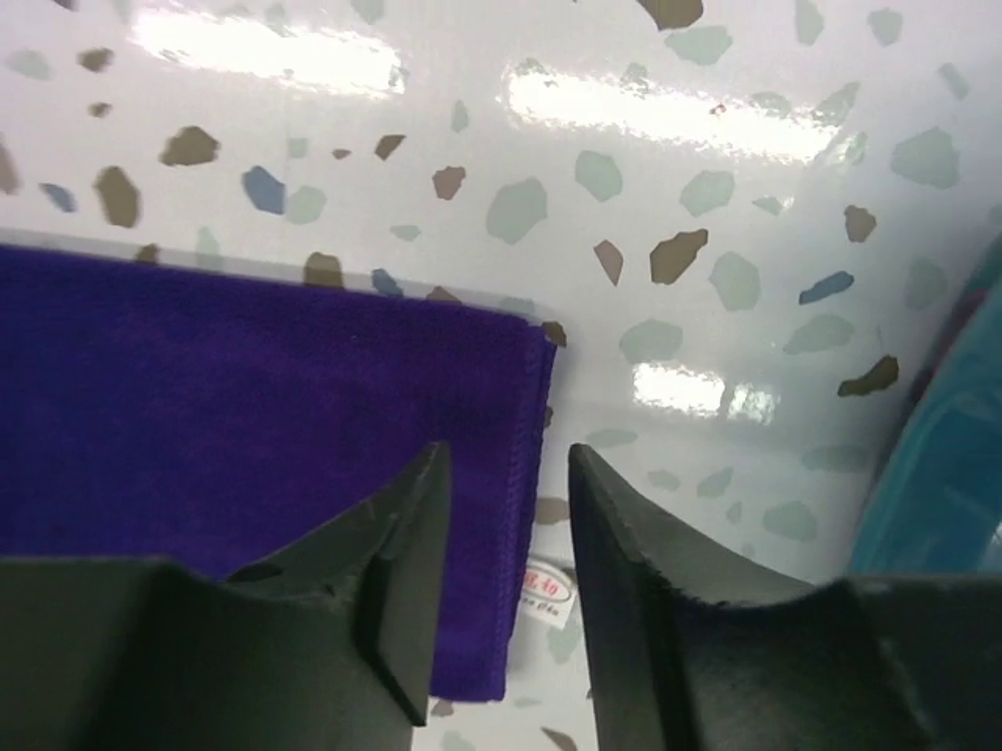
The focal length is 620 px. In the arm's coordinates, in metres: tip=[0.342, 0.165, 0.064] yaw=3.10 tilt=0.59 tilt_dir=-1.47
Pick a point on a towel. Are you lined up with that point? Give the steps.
Towel: at (193, 415)
Going straight down, the gripper lands at: (524, 398)
Error right in the picture ≈ -0.113 m
Error up in the picture ≈ -0.009 m
Picture right, in the arm's axes = (cos(yaw), sin(yaw)) = (cos(3.10), sin(3.10)) = (-0.999, 0.042)
Picture up, in the arm's axes = (-sin(yaw), cos(yaw)) = (-0.042, -0.999)
Move = error right × picture right + error up × picture up = -0.113 × (-0.999, 0.042) + (-0.009) × (-0.042, -0.999) = (0.113, 0.004) m
New position = tip + move = (0.342, 0.165) + (0.113, 0.004) = (0.455, 0.169) m
Length of the move = √(0.113² + 0.004²) = 0.113 m
Lined up (within 0.02 m)? 0.113 ≥ 0.02, so no
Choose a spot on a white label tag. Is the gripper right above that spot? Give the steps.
White label tag: at (548, 587)
Going straight down, the gripper lands at: (524, 398)
Error right in the picture ≈ 0.008 m
Error up in the picture ≈ -0.078 m
Picture right, in the arm's axes = (cos(yaw), sin(yaw)) = (cos(3.10), sin(3.10)) = (-0.999, 0.042)
Picture up, in the arm's axes = (-sin(yaw), cos(yaw)) = (-0.042, -0.999)
Move = error right × picture right + error up × picture up = 0.008 × (-0.999, 0.042) + (-0.078) × (-0.042, -0.999) = (-0.005, 0.078) m
New position = tip + move = (0.342, 0.165) + (-0.005, 0.078) = (0.337, 0.243) m
Length of the move = √((-0.005)² + 0.078²) = 0.078 m
Lined up (within 0.02 m)? 0.078 ≥ 0.02, so no
